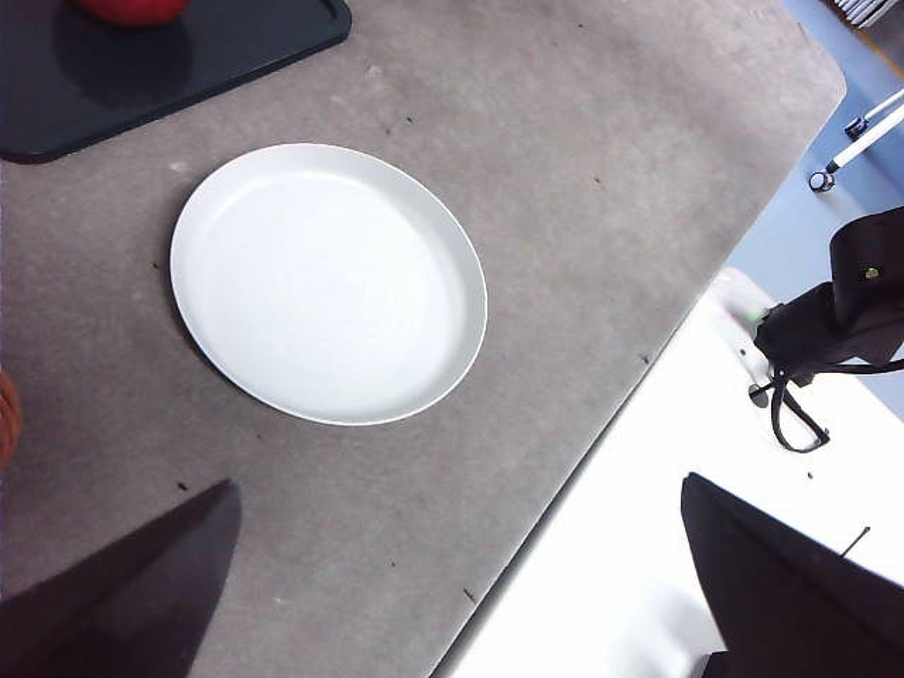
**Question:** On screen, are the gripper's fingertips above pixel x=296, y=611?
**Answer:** yes

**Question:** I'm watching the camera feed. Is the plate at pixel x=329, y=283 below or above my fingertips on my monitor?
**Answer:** above

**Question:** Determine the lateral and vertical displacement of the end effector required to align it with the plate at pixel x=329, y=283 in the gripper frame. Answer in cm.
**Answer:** left 8.2 cm, then down 3.3 cm

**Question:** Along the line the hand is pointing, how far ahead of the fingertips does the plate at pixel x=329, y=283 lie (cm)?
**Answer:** 27.3 cm

